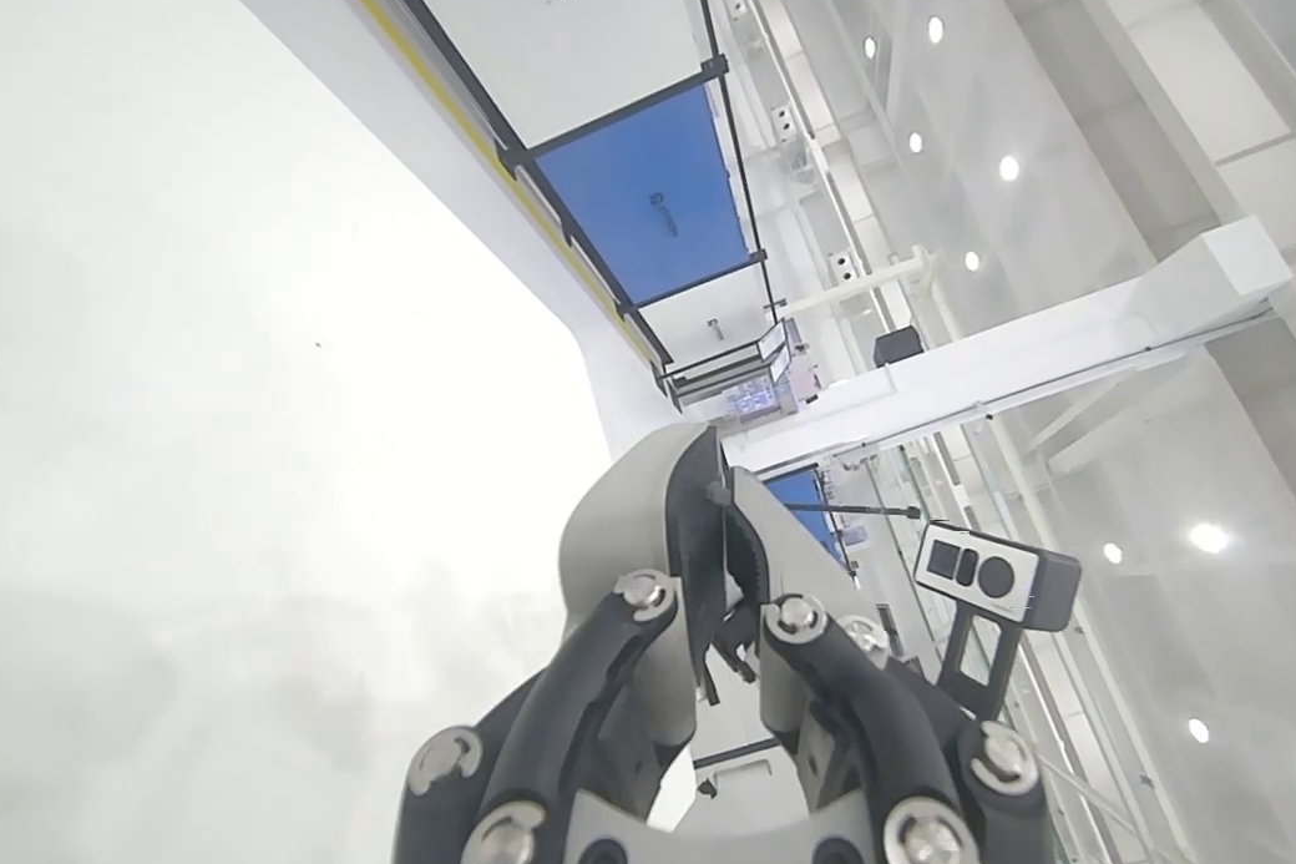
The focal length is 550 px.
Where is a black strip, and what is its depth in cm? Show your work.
Position in the image: (715, 67)
Edge pixels: (506, 163), (727, 63)
Apparent size = √((727 − 506)² + (163 − 63)²) = 243 px
Real size ≈ 79.9 cm
Depth = focal length × real size ÷ apparent size = 550 × 79.9 ÷ 243 = 180.8 cm
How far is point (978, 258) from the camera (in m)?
4.398
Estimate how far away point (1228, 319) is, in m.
2.976
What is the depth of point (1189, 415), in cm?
329.4
